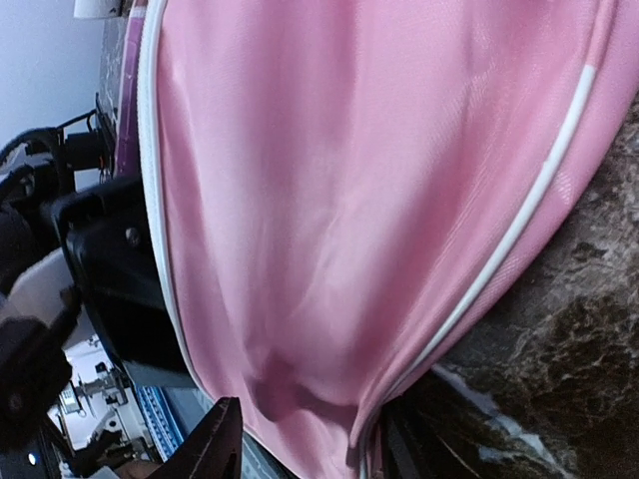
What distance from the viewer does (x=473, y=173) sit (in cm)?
6.1

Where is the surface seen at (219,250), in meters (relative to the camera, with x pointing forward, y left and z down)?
(0.099, 0.027, 0.003)

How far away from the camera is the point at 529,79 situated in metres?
0.050

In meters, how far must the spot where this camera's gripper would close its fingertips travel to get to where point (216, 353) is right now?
0.041

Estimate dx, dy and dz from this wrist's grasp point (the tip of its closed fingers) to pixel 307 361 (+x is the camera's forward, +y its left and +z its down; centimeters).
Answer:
(0.3, 0.1, -1.6)

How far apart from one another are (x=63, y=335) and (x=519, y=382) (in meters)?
0.169

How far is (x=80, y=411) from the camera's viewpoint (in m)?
2.511

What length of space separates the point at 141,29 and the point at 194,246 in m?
0.222

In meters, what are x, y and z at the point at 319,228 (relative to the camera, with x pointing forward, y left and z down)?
(0.086, -0.002, -0.003)

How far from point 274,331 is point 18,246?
16.1cm

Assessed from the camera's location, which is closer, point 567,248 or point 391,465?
point 567,248

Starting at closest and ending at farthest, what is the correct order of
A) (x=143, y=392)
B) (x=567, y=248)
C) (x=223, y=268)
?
(x=567, y=248), (x=223, y=268), (x=143, y=392)

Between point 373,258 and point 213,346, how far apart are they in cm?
6.9

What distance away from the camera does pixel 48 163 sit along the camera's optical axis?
20.1cm

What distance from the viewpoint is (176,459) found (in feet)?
0.198

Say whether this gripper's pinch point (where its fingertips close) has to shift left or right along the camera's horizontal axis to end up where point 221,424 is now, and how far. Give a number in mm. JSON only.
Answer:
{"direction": "left", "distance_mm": 23}

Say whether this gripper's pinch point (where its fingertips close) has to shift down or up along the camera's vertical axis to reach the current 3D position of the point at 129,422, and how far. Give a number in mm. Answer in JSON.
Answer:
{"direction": "down", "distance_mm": 469}

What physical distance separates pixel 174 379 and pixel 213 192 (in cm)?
8.9

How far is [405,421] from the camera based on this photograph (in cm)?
7.7

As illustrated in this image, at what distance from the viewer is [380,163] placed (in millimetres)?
71

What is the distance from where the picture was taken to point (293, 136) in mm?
82

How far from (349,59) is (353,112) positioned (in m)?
0.012

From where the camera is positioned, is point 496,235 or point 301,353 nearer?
point 496,235

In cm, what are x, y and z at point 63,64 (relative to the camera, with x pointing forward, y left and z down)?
(49.5, 49.0, -34.9)

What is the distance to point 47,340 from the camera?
4.13 inches

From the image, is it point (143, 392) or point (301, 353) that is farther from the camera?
point (143, 392)

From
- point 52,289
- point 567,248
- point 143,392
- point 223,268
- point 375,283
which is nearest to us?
point 567,248
